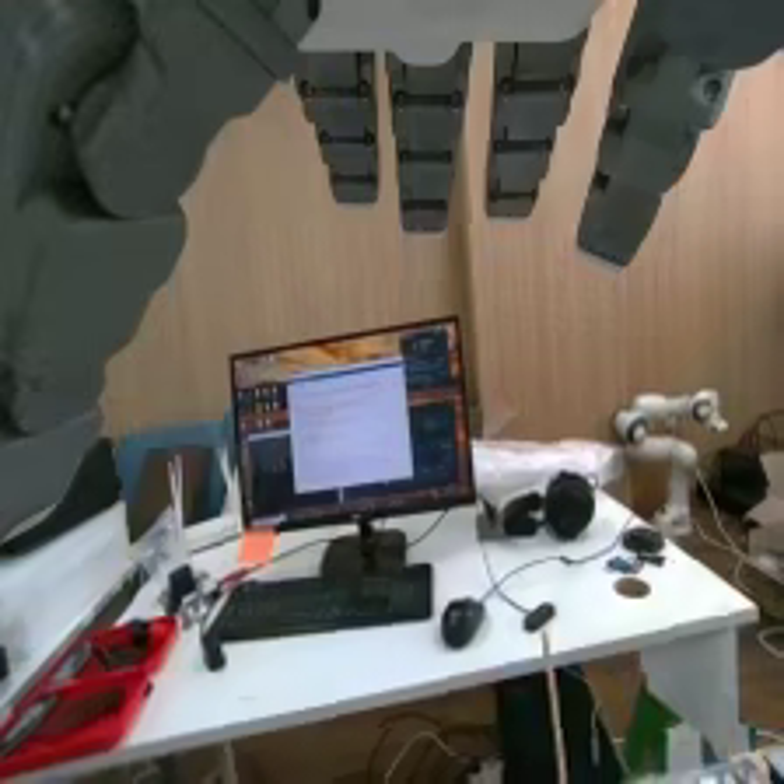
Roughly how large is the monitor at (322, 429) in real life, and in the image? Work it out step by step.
True span ≈ 52.2 cm
Edge pixels: (238, 440), (467, 412)
Span in the image = √((467 − 238)² + (440 − 412)²) = 231 px
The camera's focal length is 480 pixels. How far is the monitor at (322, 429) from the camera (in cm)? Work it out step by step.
Distance from the camera = focal length × true span ÷ span in the image = 480 × 52.2 ÷ 231 = 108.5 cm
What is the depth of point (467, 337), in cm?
266.6
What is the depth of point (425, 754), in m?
1.591
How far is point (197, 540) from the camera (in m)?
1.346
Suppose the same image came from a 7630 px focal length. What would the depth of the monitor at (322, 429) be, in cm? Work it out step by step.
Distance from the camera = focal length × true span ÷ span in the image = 7630 × 52.2 ÷ 231 = 1724.2 cm
